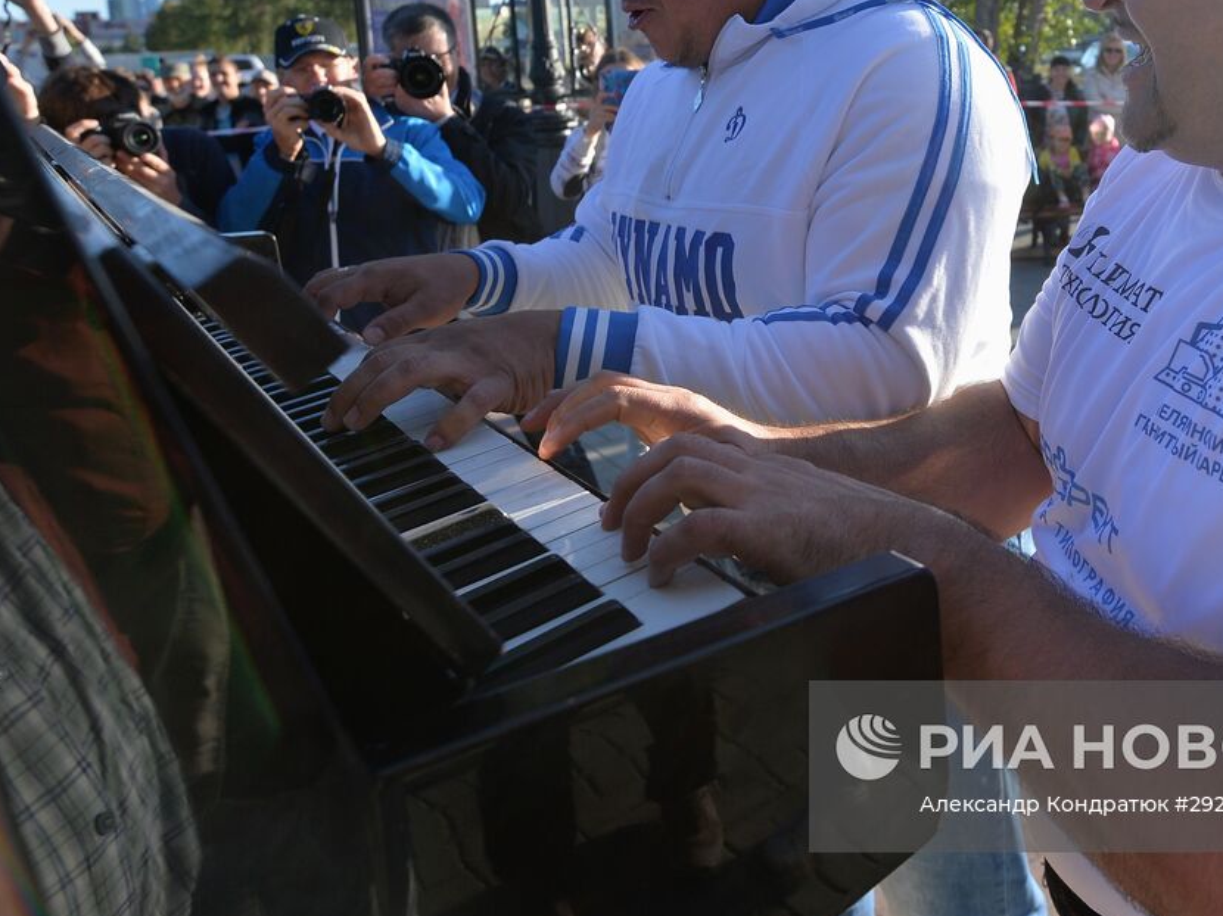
Can you tell how far the piano keyboard is from the camera? About 42.5 inches from the camera.
